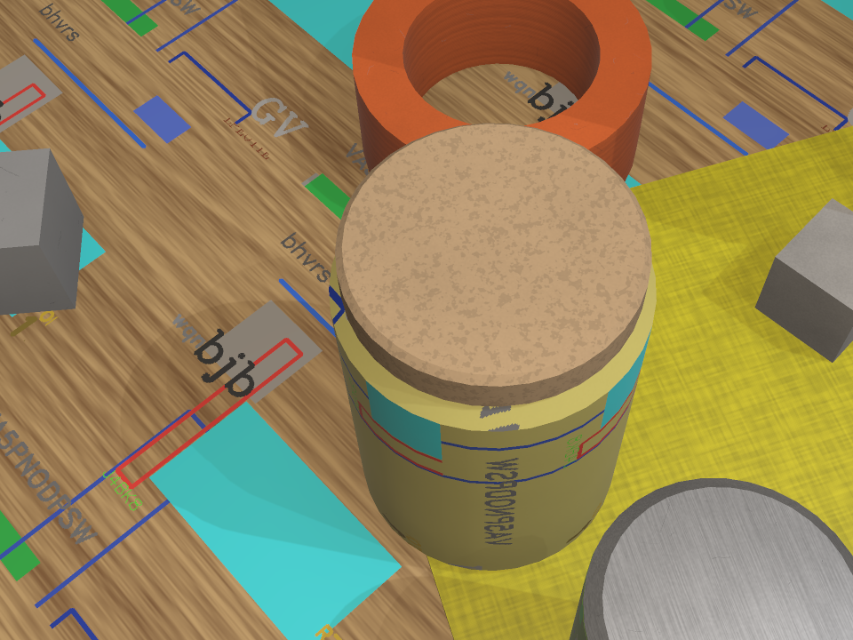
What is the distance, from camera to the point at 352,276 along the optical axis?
29.4cm

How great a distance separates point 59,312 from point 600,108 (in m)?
0.222

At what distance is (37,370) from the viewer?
1.448ft

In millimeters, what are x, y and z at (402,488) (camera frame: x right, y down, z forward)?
(-7, 51, 349)

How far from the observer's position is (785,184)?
1.541 feet

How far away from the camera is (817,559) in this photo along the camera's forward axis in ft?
0.873

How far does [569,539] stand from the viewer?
1.266 feet

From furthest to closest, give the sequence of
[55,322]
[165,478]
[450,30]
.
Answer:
[450,30] > [55,322] > [165,478]

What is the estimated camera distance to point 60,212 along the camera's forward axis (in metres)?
0.446

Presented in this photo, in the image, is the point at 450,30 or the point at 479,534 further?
the point at 450,30

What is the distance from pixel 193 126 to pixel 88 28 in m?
0.081

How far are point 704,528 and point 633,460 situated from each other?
0.141 metres

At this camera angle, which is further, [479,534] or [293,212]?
[293,212]

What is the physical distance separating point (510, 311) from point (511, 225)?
0.026 meters

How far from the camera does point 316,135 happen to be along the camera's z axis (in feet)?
1.622

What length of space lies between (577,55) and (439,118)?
0.265 feet

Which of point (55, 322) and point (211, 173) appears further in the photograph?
point (211, 173)

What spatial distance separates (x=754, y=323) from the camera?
438 millimetres

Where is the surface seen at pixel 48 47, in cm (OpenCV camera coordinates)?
(-17.1, -12.3, 52.6)

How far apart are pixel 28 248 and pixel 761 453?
27.1 centimetres

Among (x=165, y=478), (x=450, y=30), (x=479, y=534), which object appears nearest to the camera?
(x=479, y=534)

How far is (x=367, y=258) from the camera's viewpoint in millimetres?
297

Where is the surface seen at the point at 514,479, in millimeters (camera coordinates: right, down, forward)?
(24, 44, 321)
